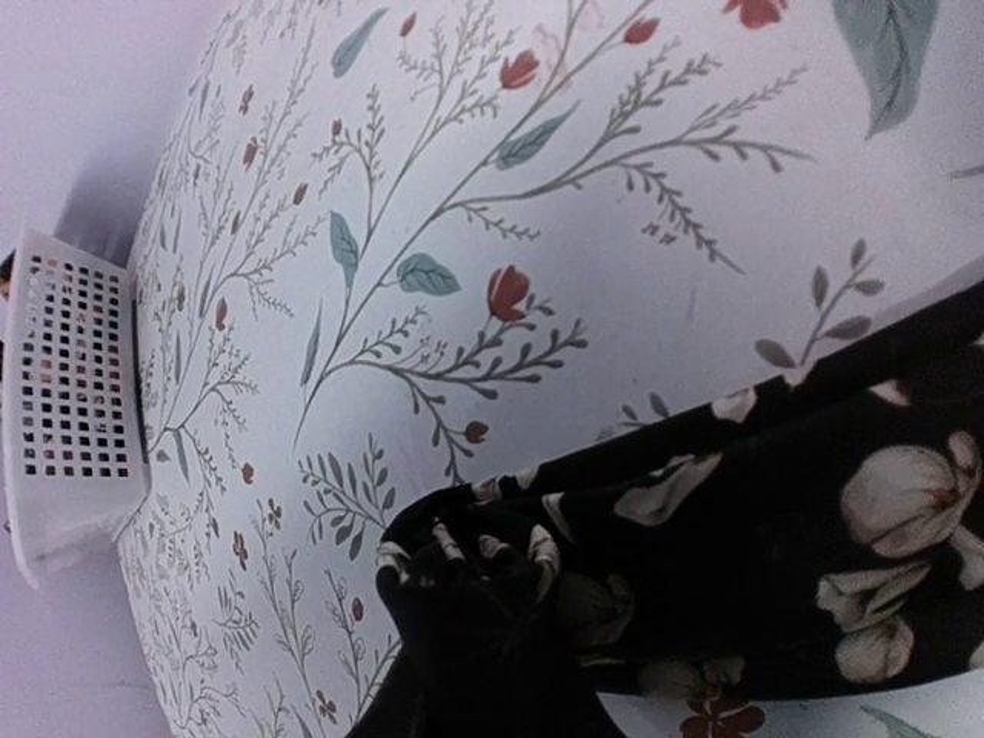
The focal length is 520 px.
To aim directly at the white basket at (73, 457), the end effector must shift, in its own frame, down.
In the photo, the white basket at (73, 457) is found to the left of the gripper.
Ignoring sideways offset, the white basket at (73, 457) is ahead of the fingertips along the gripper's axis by 14.7 centimeters.
